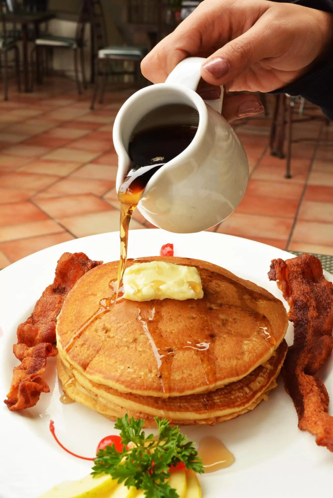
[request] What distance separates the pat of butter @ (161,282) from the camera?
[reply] 15.5 inches
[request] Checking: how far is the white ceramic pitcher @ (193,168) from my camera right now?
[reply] 13.9 inches
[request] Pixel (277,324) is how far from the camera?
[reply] 15.6 inches
